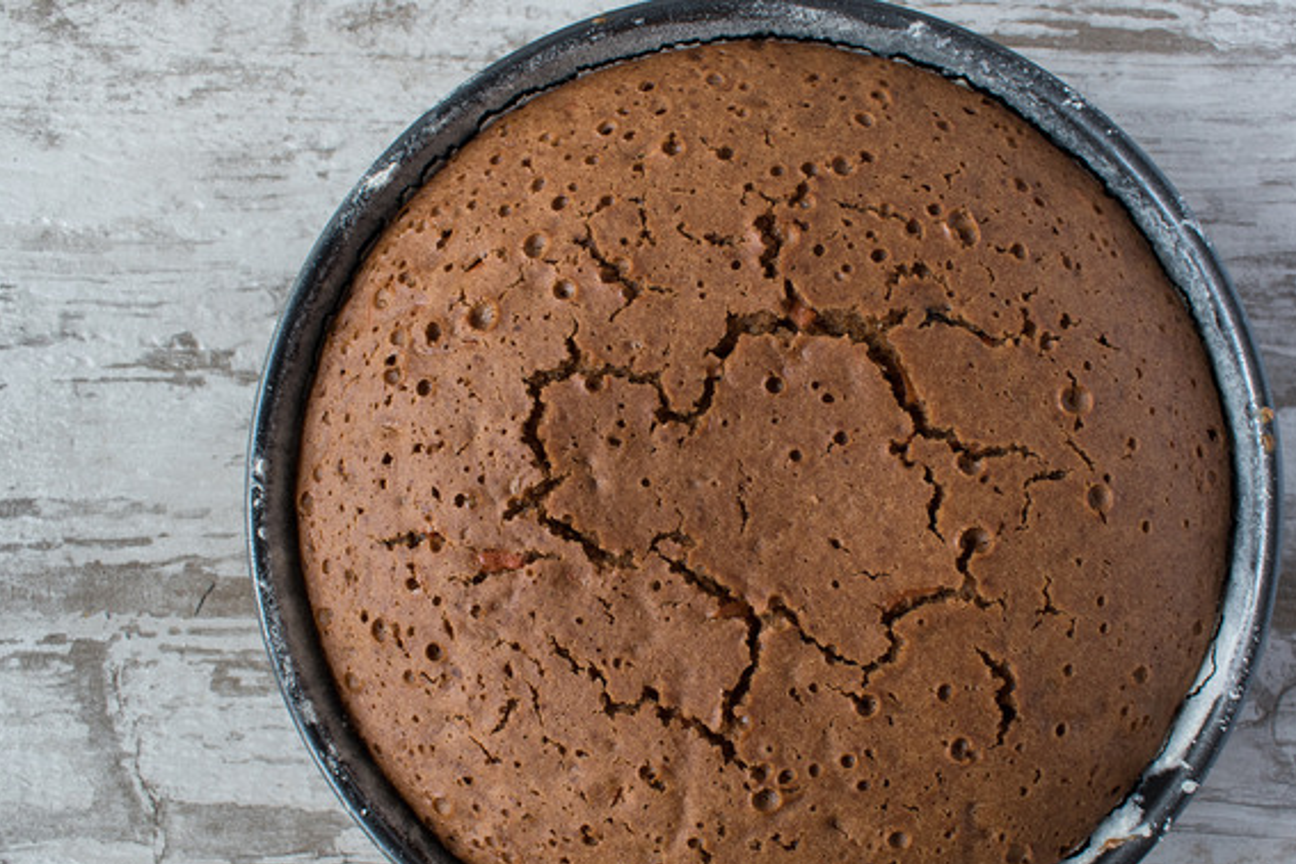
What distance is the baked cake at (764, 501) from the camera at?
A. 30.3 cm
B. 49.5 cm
A
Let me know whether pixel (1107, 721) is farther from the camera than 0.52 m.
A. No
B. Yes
A
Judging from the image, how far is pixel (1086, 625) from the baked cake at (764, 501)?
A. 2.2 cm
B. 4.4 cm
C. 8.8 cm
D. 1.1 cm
C
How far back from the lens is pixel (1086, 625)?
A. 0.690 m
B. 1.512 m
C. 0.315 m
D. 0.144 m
C
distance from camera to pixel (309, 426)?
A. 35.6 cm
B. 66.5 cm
A
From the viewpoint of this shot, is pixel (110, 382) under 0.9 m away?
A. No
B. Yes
B
